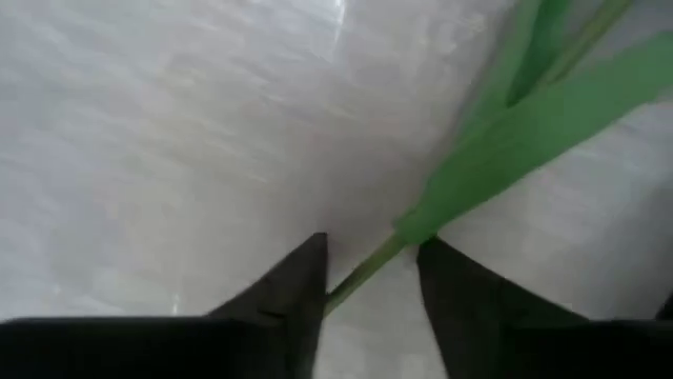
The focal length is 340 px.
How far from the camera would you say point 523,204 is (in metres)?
0.105

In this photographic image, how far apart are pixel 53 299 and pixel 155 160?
6.8 centimetres

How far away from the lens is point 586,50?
3.62 inches

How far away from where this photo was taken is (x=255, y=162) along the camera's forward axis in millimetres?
106

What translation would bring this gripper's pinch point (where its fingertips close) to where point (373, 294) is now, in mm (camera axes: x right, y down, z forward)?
(1, 17, 7)

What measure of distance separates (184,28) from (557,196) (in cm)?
12.3

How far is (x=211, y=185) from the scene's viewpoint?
0.108 meters

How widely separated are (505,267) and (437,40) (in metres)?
0.075

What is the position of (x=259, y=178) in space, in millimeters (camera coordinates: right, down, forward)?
(-26, -4, 107)

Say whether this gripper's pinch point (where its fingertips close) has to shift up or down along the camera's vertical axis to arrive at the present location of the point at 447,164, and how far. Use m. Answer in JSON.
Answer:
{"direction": "up", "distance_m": 0.026}

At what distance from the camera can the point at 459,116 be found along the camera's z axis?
100 mm

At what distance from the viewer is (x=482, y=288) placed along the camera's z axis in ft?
0.224

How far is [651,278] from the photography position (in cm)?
11.1

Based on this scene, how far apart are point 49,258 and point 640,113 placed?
0.641ft

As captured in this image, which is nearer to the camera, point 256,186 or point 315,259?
point 315,259

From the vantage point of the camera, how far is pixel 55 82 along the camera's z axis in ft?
0.335

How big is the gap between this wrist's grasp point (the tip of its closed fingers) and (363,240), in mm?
4

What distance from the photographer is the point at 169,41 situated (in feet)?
0.321

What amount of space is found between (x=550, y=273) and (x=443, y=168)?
52 millimetres

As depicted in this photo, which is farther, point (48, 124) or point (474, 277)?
point (48, 124)

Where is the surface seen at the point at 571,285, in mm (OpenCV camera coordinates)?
(77, 32, 112)

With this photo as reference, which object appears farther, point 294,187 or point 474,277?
point 294,187

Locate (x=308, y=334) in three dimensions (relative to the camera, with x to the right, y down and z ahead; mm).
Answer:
(-7, 32, 76)

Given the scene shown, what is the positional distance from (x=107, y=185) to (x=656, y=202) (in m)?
0.174

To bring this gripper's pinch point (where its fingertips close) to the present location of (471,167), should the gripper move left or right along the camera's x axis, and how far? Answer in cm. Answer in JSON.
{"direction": "right", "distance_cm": 2.8}
